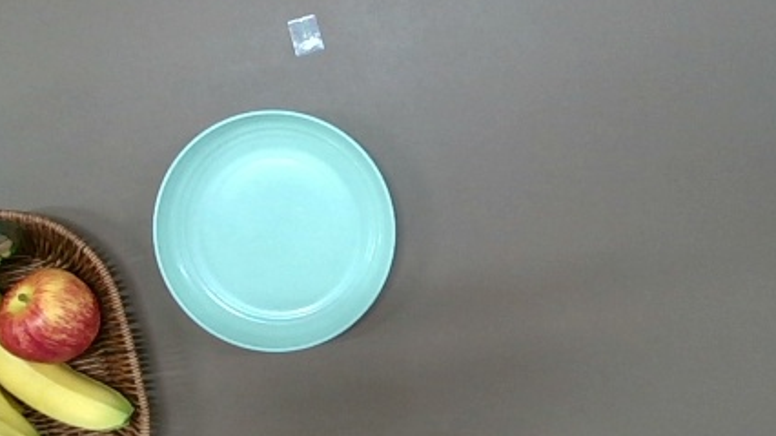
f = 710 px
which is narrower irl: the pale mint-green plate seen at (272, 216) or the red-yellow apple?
the red-yellow apple
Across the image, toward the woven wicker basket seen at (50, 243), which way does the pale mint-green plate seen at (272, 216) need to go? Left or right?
left
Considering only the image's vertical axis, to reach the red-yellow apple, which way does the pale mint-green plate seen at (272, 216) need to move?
down
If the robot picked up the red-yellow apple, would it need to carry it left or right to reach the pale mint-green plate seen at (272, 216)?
right
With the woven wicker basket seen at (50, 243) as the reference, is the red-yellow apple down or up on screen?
down
